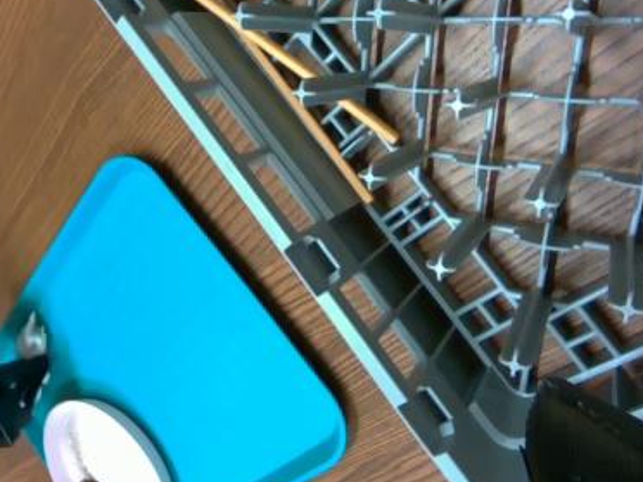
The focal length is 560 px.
The gripper must shift which way to line up with the teal tray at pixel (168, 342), left or right?
Left.
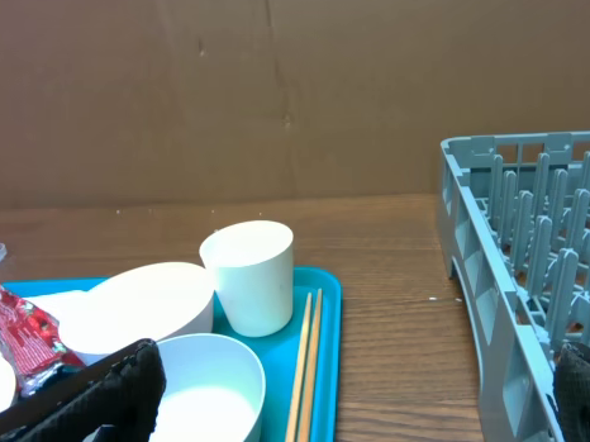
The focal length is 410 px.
The gripper must shift which way to line up with the teal tray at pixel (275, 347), left or right?
Left.
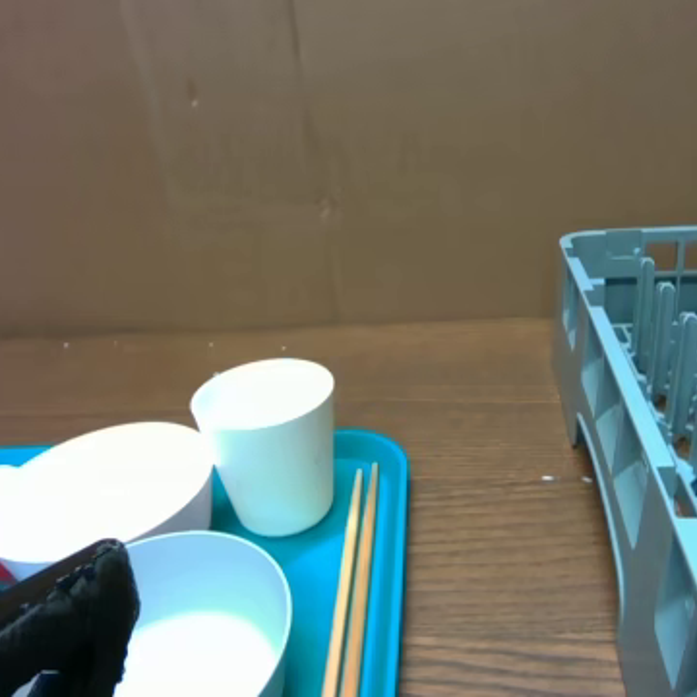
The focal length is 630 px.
The gripper must shift which way to line up with the teal tray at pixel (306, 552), left or right?
Left.
